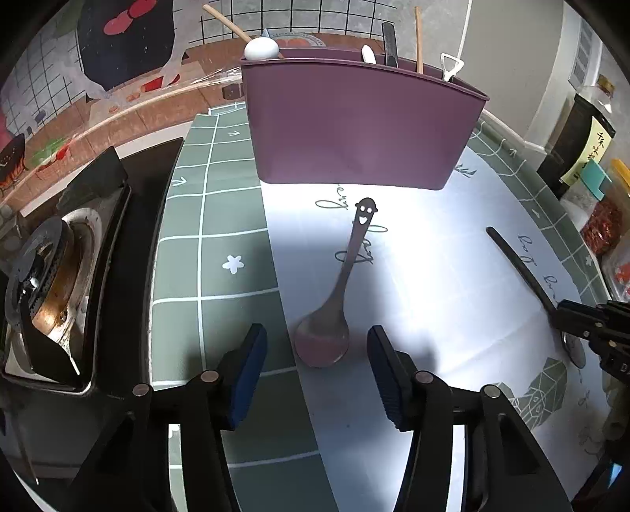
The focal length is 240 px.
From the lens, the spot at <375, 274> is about 15 cm away.
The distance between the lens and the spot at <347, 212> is 18 cm.
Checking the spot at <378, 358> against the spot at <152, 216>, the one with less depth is the spot at <378, 358>.
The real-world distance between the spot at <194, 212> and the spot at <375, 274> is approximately 14 cm.
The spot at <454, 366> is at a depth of 12 cm.
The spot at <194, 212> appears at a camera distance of 17 cm.
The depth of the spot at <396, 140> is 16 cm.
